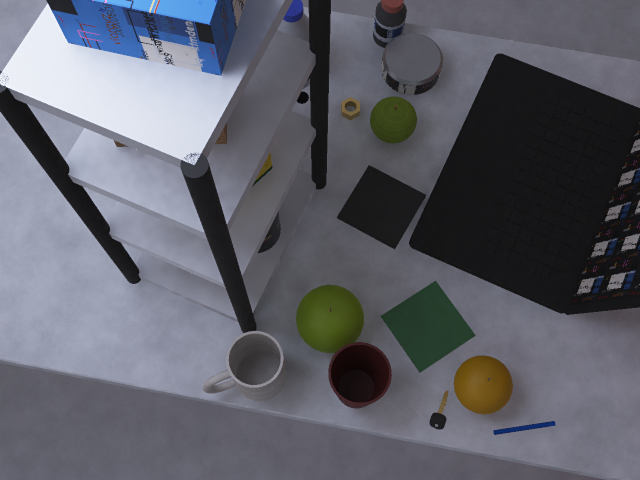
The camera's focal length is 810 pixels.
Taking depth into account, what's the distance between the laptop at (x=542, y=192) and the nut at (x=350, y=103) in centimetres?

Approx. 29.1 cm

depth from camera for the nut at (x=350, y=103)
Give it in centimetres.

Approx. 114.1 cm

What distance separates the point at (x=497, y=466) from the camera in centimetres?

Approx. 177.4 cm

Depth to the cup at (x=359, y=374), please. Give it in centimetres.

Approx. 101.4 cm

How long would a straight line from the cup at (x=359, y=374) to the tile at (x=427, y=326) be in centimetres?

Approx. 10.8 cm

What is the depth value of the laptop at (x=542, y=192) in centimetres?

Approx. 109.1 cm

